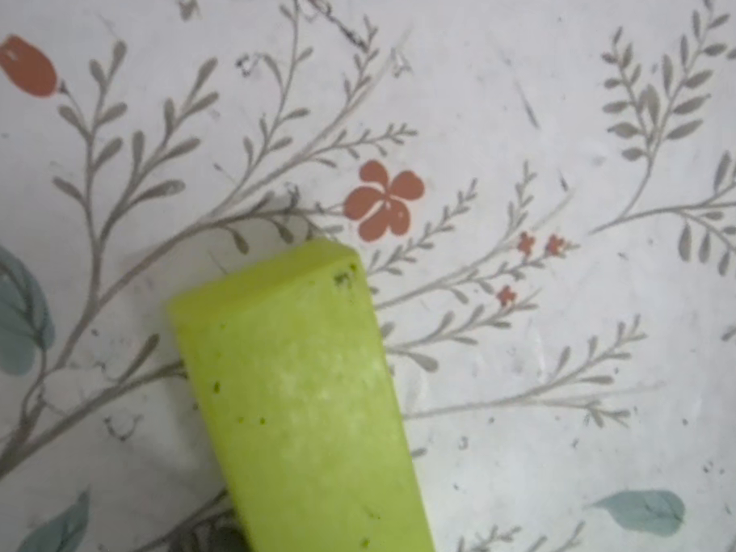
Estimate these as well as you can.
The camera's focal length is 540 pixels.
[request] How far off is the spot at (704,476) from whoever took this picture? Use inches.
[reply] 6.0
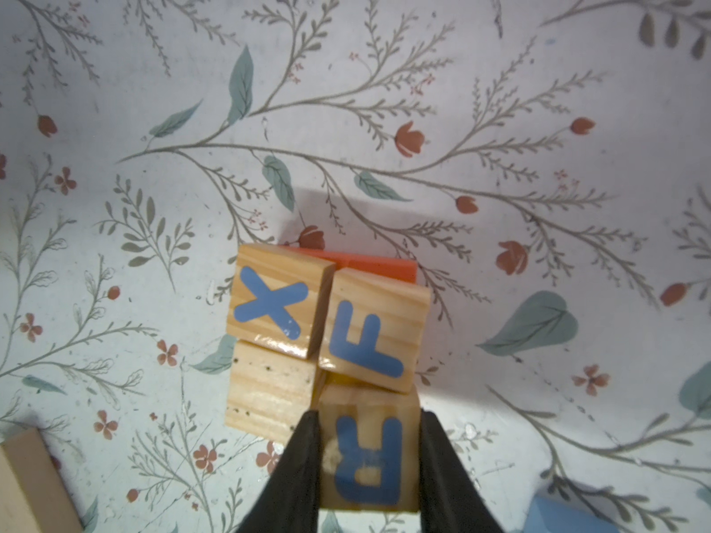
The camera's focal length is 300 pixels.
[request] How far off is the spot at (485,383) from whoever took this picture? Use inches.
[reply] 4.4
